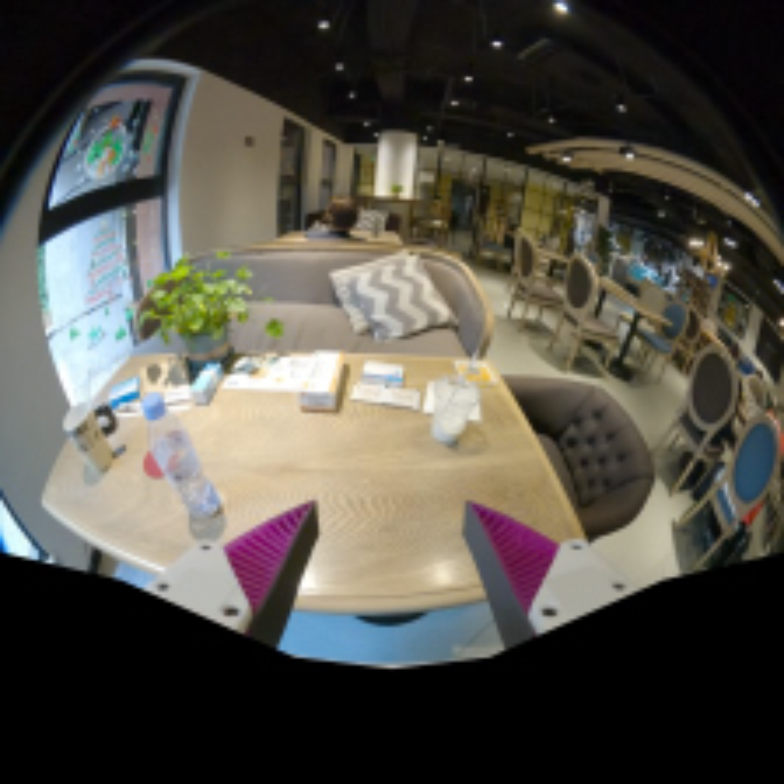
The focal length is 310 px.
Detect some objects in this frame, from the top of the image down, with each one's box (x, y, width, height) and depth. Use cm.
- white column lamp: [374, 130, 42, 70], 397.5 cm
- green potted plant: [595, 224, 21, 52], 463.4 cm
- round back chair: [514, 231, 22, 49], 268.9 cm
- gray sofa: [133, 242, 361, 115], 155.0 cm
- gray zigzag pillow: [329, 252, 77, 84], 147.6 cm
- gray zigzag pillow: [346, 256, 112, 84], 138.5 cm
- green potted plant: [140, 256, 144, 108], 57.6 cm
- round back chair: [564, 256, 34, 66], 199.7 cm
- clear plastic cup: [430, 374, 50, 70], 56.1 cm
- brown tufted armchair: [504, 378, 150, 161], 84.1 cm
- clear plastic bottle: [144, 392, 80, 147], 30.3 cm

